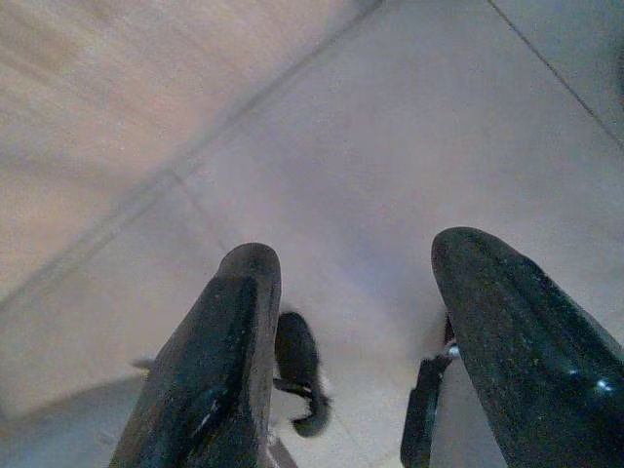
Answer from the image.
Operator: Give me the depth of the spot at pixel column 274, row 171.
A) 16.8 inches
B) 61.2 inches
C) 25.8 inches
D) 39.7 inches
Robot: C
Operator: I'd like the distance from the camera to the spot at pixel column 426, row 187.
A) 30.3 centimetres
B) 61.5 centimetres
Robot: B
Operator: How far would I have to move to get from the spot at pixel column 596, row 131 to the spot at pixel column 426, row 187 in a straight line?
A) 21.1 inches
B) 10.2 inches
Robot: B
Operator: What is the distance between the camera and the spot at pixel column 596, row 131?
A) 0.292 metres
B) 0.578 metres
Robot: B
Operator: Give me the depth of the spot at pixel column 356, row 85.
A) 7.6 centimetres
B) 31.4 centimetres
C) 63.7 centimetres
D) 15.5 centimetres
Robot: C
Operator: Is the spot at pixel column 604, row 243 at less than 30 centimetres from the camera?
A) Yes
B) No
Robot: B
